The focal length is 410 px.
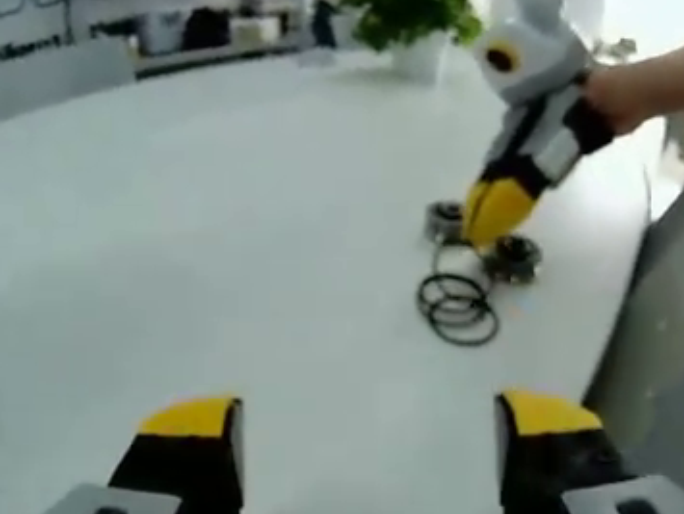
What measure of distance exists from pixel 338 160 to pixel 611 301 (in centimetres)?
32.4

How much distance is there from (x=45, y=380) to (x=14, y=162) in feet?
1.668

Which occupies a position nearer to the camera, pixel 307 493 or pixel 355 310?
pixel 307 493

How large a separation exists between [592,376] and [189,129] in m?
0.588

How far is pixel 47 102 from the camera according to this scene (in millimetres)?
997

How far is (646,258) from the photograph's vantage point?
322mm

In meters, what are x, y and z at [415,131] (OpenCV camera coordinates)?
(0.104, -0.177, 0.555)

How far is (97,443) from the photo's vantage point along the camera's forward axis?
6.40 inches

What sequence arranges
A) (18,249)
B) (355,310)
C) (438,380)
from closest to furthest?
(438,380) < (355,310) < (18,249)

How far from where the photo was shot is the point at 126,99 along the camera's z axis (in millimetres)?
805

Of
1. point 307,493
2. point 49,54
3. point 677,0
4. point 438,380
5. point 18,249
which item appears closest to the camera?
point 307,493

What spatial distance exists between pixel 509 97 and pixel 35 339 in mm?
383

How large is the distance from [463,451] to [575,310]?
0.136 metres

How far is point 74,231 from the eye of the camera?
323mm

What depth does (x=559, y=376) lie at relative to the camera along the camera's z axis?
0.201 meters

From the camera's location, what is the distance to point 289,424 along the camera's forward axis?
0.185 m

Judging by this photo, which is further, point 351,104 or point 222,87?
point 222,87

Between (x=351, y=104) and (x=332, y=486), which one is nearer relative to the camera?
(x=332, y=486)

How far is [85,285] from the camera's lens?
26.3 cm

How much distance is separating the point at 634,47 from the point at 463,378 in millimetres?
4634

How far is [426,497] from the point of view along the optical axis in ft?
0.498

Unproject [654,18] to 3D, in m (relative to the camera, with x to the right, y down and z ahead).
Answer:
(3.681, -2.687, 3.137)

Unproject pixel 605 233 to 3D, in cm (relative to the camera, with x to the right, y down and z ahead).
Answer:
(24.5, -1.5, 32.4)
